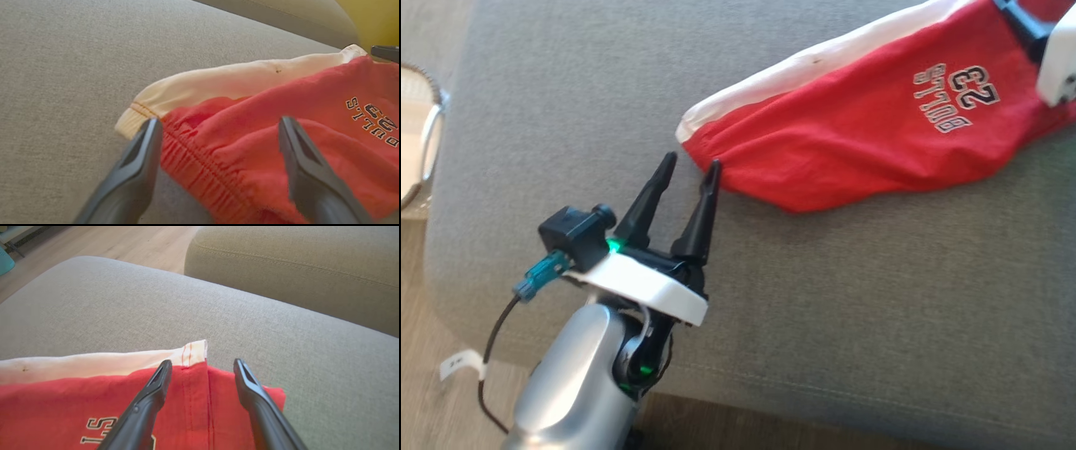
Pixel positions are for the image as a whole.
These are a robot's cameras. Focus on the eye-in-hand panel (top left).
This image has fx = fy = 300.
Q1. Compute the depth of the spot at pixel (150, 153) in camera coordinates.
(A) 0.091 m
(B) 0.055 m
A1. (A) 0.091 m

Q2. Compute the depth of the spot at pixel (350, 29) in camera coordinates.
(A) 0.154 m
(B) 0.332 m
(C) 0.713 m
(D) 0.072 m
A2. (C) 0.713 m

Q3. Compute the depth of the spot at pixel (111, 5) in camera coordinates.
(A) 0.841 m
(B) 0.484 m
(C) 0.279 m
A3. (C) 0.279 m

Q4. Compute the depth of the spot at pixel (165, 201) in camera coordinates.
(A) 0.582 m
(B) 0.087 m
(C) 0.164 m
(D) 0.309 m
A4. (C) 0.164 m

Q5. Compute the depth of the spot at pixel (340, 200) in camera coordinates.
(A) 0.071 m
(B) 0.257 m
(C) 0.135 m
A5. (A) 0.071 m

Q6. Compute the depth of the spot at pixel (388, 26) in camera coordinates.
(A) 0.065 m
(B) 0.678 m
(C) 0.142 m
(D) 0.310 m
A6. (B) 0.678 m

